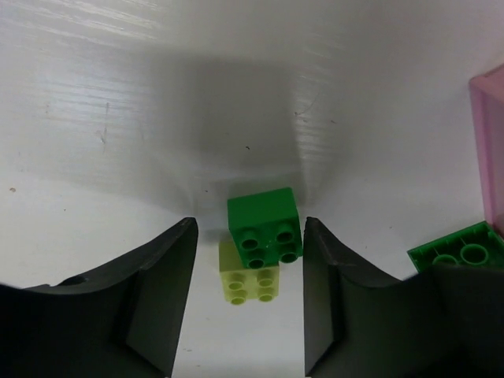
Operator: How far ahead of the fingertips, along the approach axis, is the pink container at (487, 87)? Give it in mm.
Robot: 21 millimeters
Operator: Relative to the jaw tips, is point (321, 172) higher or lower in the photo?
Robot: higher
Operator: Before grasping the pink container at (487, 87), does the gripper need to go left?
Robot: no
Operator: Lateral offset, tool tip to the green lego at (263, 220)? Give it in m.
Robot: right 0.011 meters
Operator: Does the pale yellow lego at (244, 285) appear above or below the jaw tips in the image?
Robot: below
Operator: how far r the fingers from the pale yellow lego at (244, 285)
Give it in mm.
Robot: 37 millimeters
